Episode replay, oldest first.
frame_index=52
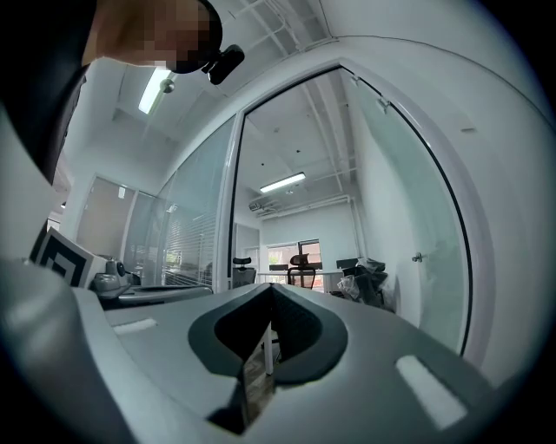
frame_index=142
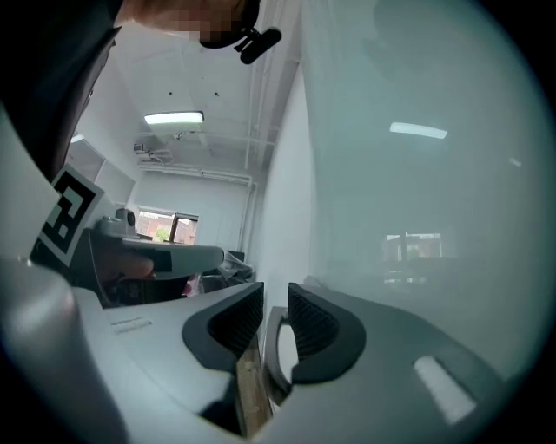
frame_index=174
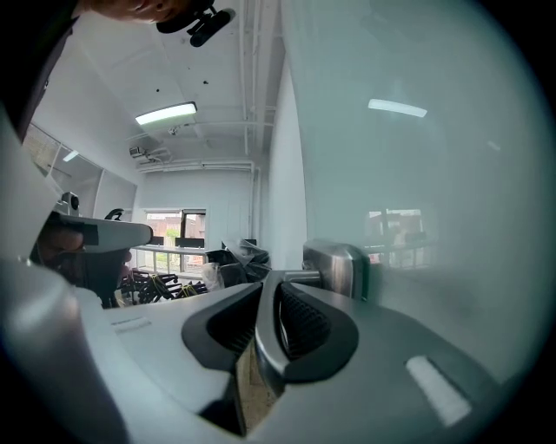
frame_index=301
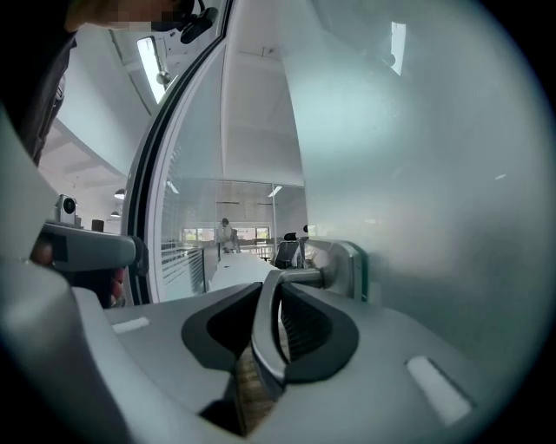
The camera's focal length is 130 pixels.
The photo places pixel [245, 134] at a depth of 3.1 m.
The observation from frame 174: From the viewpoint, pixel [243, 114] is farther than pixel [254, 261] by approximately 1.0 m.
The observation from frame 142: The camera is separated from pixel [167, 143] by 3.1 m.
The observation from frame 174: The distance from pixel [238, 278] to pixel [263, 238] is 2.0 m.
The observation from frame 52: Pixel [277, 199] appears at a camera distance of 5.1 m.
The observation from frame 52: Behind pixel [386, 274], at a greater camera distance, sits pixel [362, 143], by 0.3 m.
